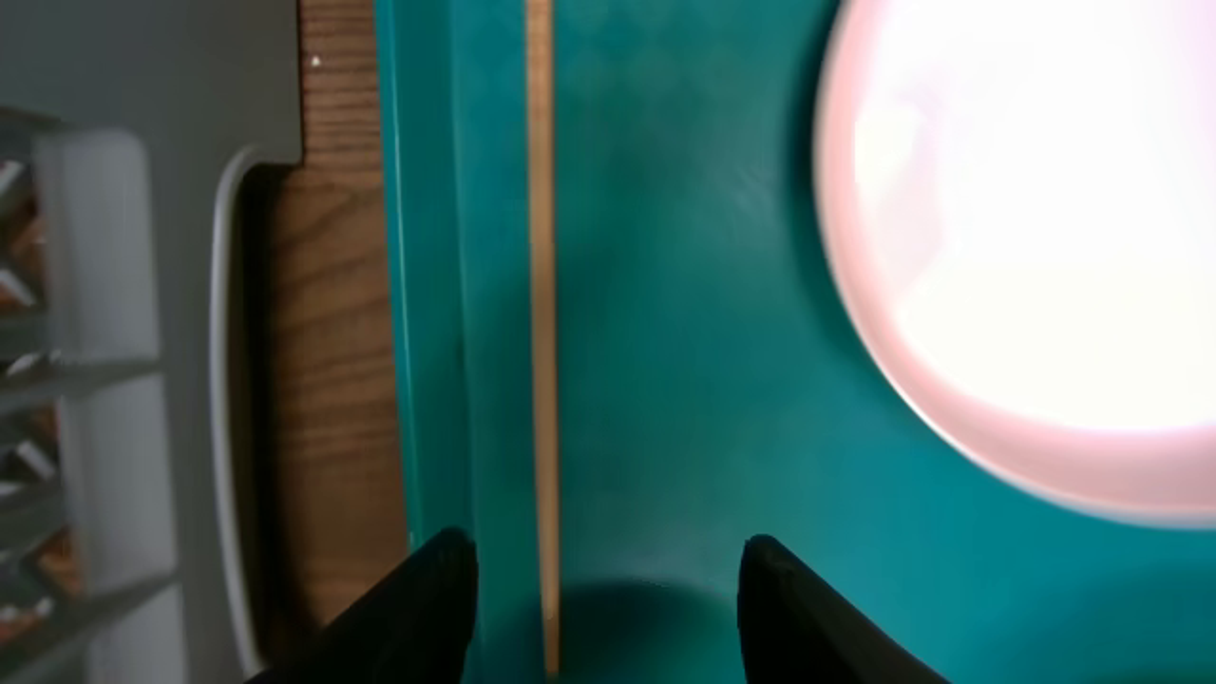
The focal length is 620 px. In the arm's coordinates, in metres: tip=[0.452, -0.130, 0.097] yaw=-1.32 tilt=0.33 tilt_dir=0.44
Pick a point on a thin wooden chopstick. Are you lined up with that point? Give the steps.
Thin wooden chopstick: at (546, 437)
Where the gripper would land: (627, 413)
Error right in the picture ~ -0.025 m
Error up in the picture ~ -0.008 m
Picture right, in the arm's axes = (cos(yaw), sin(yaw)) = (cos(-1.32), sin(-1.32)) = (0.248, -0.969)
Picture up, in the arm's axes = (-sin(yaw), cos(yaw)) = (0.969, 0.248)
Move = error right * picture right + error up * picture up = -0.025 * (0.248, -0.969) + (-0.008) * (0.969, 0.248) = (-0.014, 0.022) m
Goal = tip + move = (0.452, -0.130) + (-0.014, 0.022) = (0.438, -0.108) m
Length of the move = sqrt((-0.014)**2 + 0.022**2) = 0.026 m
Lined up (within 0.02 m)? 0.026 >= 0.02, so no
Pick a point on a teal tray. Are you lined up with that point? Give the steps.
Teal tray: at (741, 430)
Where the gripper would land: (627, 413)
Error right in the picture ~ 0.035 m
Error up in the picture ~ -0.004 m
Picture right, in the arm's axes = (cos(yaw), sin(yaw)) = (cos(-1.32), sin(-1.32)) = (0.248, -0.969)
Picture up, in the arm's axes = (-sin(yaw), cos(yaw)) = (0.969, 0.248)
Move = error right * picture right + error up * picture up = 0.035 * (0.248, -0.969) + (-0.004) * (0.969, 0.248) = (0.005, -0.035) m
Goal = tip + move = (0.452, -0.130) + (0.005, -0.035) = (0.457, -0.165) m
Length of the move = sqrt(0.005**2 + (-0.035)**2) = 0.035 m
Lined up (within 0.02 m)? 0.035 >= 0.02, so no
